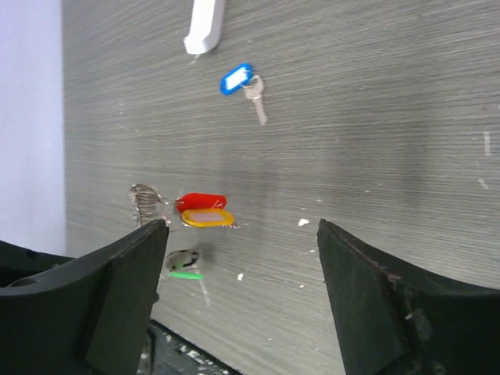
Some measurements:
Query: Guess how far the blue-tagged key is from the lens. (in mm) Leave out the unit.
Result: 331
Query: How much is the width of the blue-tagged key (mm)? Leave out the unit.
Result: 22
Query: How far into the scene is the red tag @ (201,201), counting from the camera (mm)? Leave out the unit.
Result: 258
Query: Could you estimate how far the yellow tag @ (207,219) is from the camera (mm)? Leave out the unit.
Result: 247
